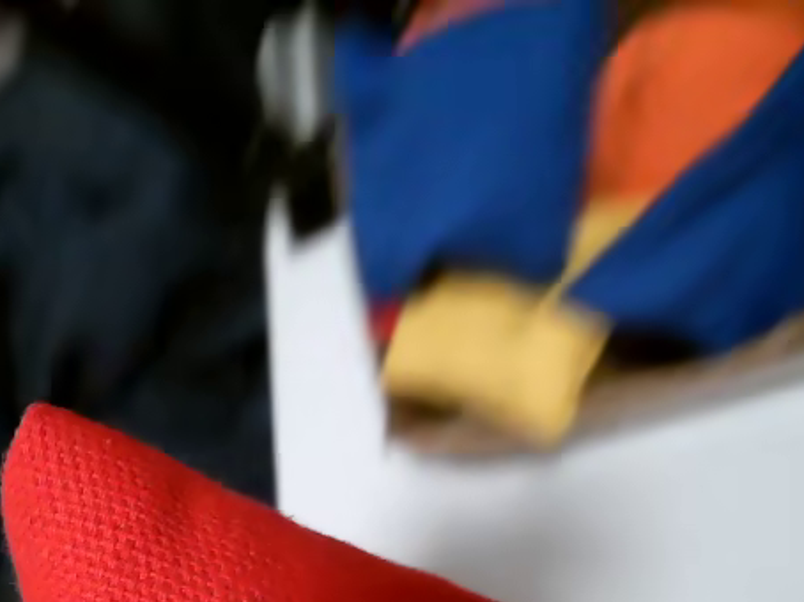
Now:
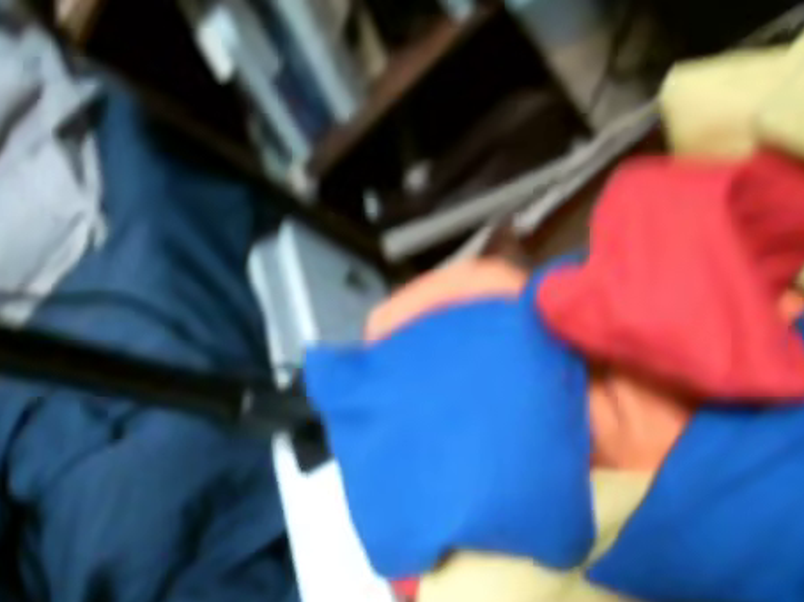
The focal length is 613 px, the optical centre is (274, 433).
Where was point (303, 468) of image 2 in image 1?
[299, 235]
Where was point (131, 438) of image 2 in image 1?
[111, 219]
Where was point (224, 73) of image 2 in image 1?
out of view
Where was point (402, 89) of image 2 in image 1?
out of view
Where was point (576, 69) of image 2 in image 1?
out of view
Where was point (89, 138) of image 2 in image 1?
out of view
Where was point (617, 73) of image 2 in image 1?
out of view
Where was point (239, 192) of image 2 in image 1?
out of view
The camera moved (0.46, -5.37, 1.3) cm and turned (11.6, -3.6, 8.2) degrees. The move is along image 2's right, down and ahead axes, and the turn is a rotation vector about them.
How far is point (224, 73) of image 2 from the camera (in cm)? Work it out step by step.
Same point in image 1: out of view, so can't triangulate
Estimated depth ≈ 58.2 cm
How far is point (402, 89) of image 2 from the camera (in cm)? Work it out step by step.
Same point in image 1: out of view, so can't triangulate
Estimated depth ≈ 61.2 cm
